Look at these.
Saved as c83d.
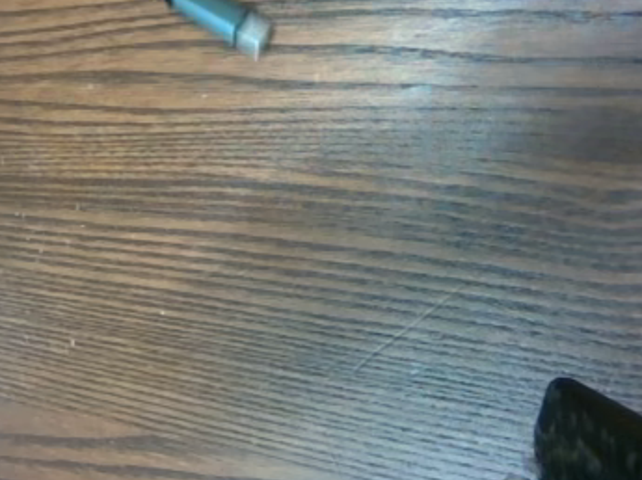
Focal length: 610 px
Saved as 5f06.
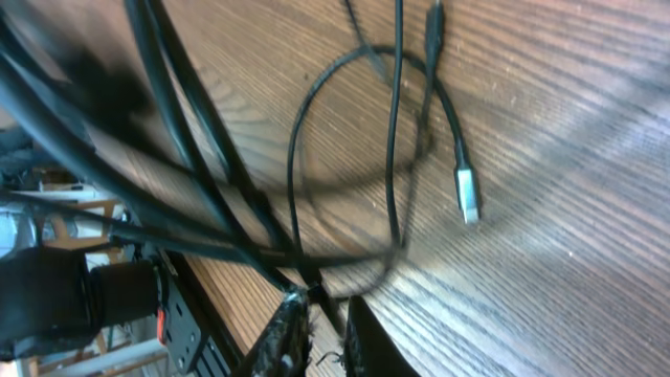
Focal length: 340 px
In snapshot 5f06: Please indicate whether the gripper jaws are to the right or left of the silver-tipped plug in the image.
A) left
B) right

A

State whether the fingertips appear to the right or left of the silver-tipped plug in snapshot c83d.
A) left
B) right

B

